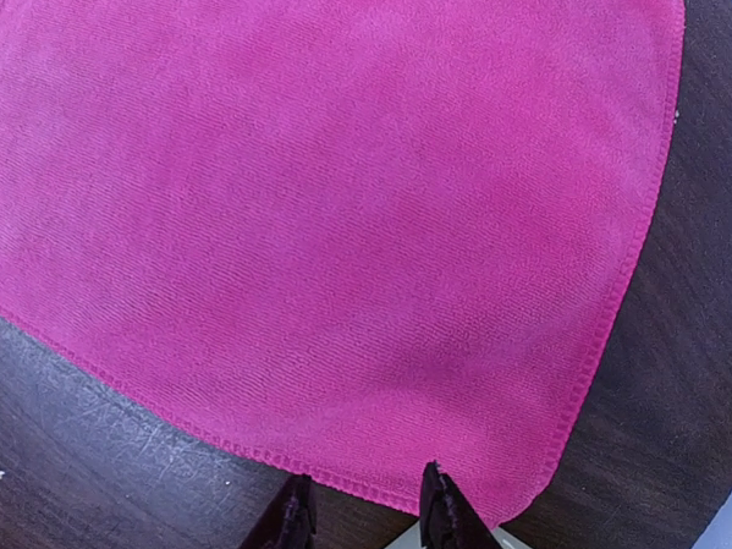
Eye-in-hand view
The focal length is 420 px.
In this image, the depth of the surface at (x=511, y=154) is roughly 14.1 cm.
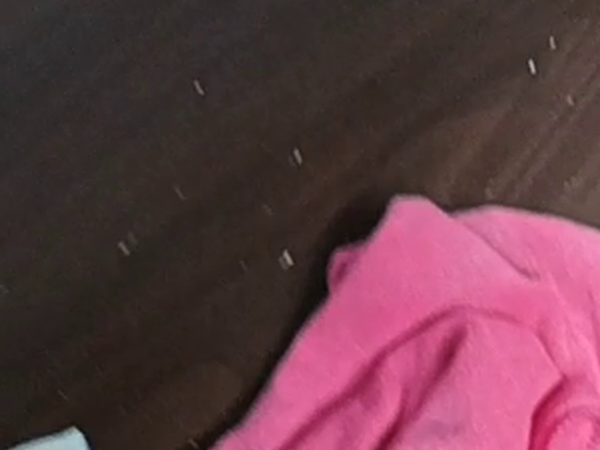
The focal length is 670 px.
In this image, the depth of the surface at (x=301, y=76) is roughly 31.3 cm.
